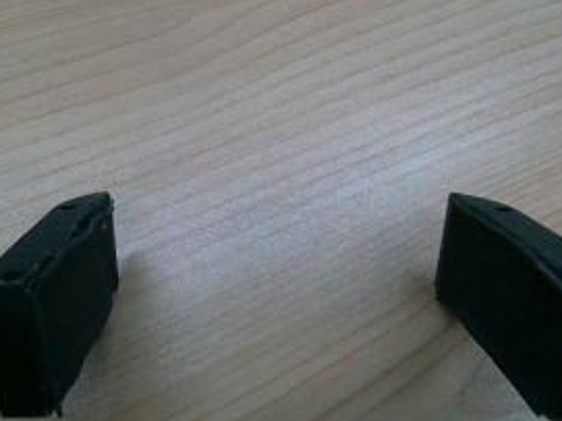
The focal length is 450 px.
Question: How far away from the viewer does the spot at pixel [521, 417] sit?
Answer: The spot at pixel [521, 417] sits about 9.8cm away.

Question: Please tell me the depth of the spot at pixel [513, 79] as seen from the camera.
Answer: The camera is 14.1cm from the spot at pixel [513, 79].

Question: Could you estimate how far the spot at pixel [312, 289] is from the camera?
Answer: 10.5cm from the camera.

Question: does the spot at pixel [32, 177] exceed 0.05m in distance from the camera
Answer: Yes

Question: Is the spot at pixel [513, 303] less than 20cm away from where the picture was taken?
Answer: Yes

